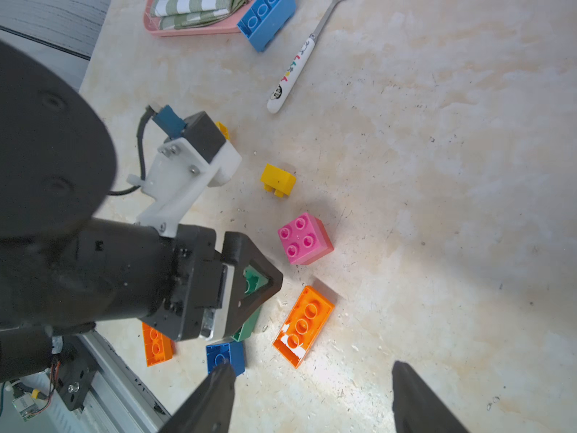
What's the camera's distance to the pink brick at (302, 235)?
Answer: 20.5 cm
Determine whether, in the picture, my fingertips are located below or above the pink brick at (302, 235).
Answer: below
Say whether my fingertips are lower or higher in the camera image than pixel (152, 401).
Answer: higher
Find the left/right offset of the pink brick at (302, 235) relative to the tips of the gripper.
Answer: left: 1.1 cm
